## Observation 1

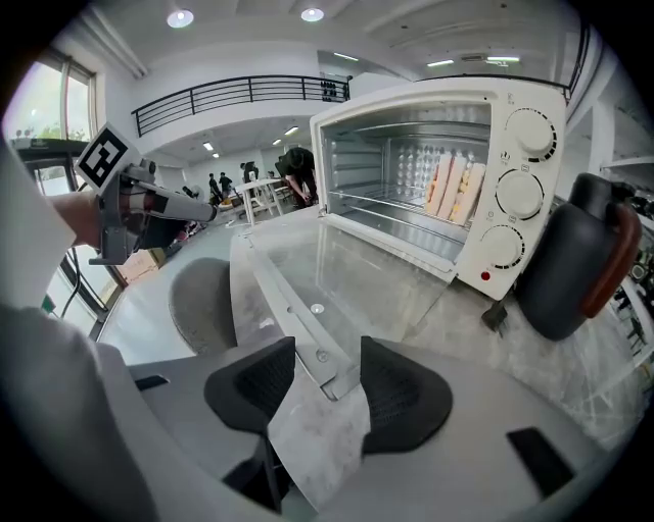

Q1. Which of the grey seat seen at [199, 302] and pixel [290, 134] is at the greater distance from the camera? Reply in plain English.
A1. Pixel [290, 134] is deeper.

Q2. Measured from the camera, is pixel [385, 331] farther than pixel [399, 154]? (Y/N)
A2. N

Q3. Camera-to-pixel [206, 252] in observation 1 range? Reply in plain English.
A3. About 209.1cm from the camera.

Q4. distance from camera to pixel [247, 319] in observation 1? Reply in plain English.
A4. 19.2cm from the camera.

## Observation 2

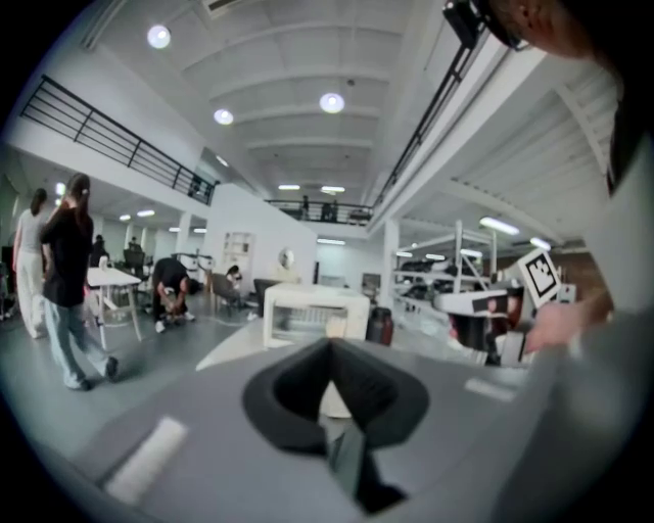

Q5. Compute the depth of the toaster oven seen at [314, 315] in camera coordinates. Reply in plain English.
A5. About 84.4cm from the camera.

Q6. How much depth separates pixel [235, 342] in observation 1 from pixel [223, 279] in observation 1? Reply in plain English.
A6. About 10.1cm further away.

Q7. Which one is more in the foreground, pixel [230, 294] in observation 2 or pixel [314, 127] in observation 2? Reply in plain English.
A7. Looks like pixel [230, 294] in observation 2.

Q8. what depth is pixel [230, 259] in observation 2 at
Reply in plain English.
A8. The depth is 407.6cm.

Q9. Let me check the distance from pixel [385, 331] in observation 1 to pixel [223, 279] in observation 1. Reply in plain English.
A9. It comes to 29.4cm.

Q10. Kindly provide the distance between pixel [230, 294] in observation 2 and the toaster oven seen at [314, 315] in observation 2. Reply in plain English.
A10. The distance is about 230.3cm.

